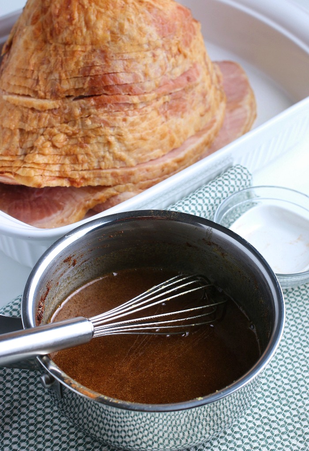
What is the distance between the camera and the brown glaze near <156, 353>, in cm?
49.4
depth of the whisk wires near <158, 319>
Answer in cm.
51.9
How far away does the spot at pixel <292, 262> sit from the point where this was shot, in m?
0.635
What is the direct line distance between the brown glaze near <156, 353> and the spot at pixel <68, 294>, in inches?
3.2
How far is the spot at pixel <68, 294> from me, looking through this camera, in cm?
53.0
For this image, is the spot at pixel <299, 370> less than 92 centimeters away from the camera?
yes
